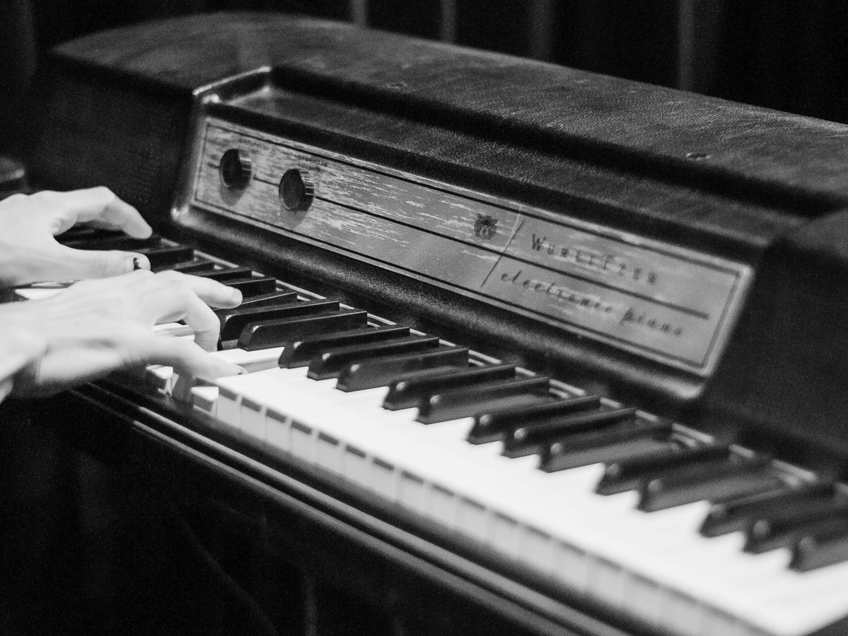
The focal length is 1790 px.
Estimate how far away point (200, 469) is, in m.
1.183
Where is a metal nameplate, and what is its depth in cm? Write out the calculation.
Pixel: (489, 247)
Endpoints: (194, 161), (732, 322)
Size in pixels = sqrt((732 - 194)^2 + (322 - 161)^2) = 562 px
Real size: about 39.4 cm
Distance from the camera = focal length * real size / size in pixels = 1790 * 39.4 / 562 = 125.5 cm
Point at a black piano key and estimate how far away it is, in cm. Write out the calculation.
Pixel: (708, 483)
Endpoints: (640, 495), (774, 473)
Size in pixels = sqrt((774 - 640)^2 + (495 - 473)^2) = 136 px
Real size: about 7.9 cm
Distance from the camera = focal length * real size / size in pixels = 1790 * 7.9 / 136 = 104.0 cm
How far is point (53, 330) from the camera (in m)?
1.179
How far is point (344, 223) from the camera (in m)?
1.380
